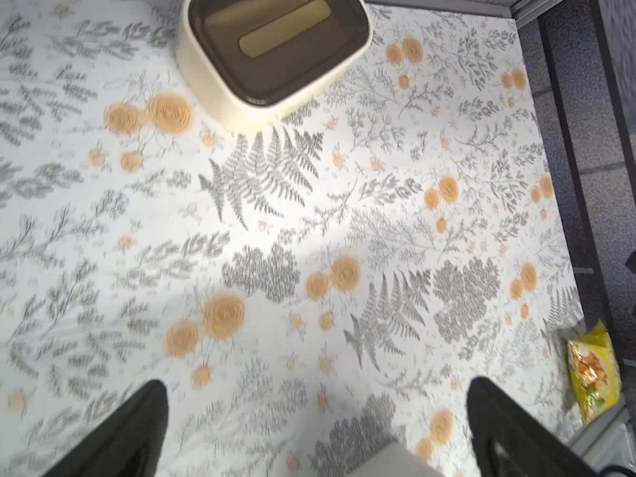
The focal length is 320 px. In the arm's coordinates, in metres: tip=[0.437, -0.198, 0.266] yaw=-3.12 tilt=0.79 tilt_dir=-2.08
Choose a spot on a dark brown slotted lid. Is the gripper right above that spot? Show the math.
Dark brown slotted lid: pixel (278, 20)
Spot straight below the gripper: (197, 313)
Gap right in the picture ≈ 0.047 m
Gap up in the picture ≈ 0.259 m
Picture right, in the arm's axes = (cos(yaw), sin(yaw)) = (cos(-3.12), sin(-3.12)) = (-1.000, -0.022)
Picture up, in the arm's axes = (-sin(yaw), cos(yaw)) = (0.022, -1.000)
Move = gap right · picture right + gap up · picture up = 0.047 · (-1.000, -0.022) + 0.259 · (0.022, -1.000) = (-0.041, -0.260) m
Target = tip + move = (0.437, -0.198) + (-0.041, -0.260) = (0.396, -0.458) m
Length of the move = √((-0.041)² + (-0.260)²) = 0.263 m
Lined up (within 0.02 m)? 0.263 ≥ 0.02, so no
